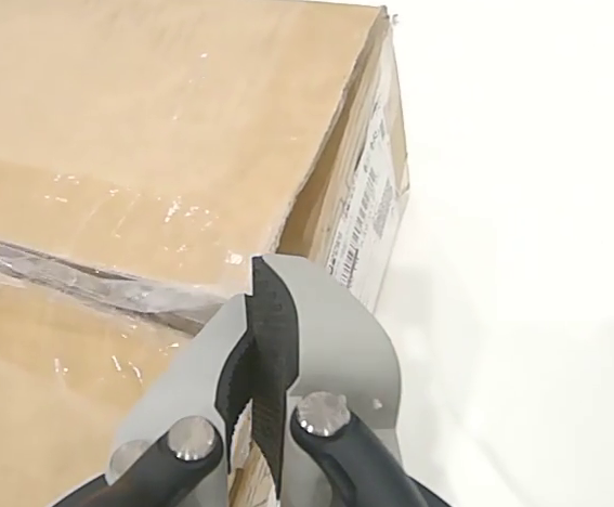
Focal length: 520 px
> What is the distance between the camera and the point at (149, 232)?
About 14.6 cm.
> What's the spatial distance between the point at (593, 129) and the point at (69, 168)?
Just about 29.4 cm.
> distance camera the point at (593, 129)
It's 31.9 cm away.
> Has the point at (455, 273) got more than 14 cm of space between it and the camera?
Yep.
